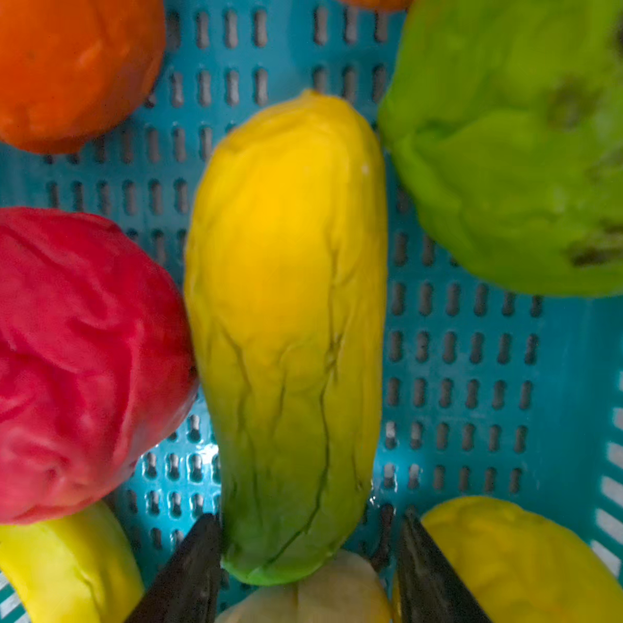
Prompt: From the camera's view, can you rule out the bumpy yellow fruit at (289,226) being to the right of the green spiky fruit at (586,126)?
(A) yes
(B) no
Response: A

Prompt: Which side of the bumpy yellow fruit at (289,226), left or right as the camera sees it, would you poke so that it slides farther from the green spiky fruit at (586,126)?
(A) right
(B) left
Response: A

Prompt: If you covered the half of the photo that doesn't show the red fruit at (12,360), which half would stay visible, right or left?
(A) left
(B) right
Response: A

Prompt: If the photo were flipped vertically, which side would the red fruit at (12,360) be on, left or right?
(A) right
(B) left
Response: B

